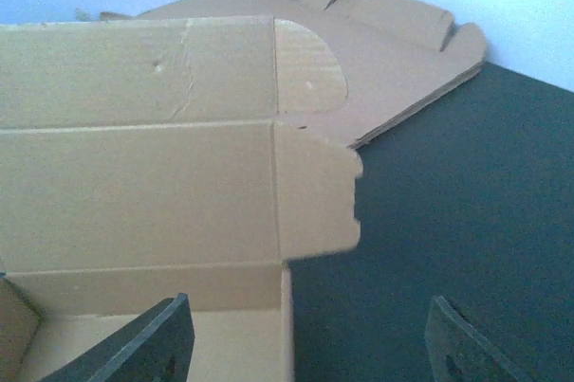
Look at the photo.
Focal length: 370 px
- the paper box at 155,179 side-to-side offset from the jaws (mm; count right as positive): -78
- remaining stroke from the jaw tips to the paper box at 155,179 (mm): 98
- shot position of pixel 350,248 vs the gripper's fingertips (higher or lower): higher
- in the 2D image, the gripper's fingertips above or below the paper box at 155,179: below
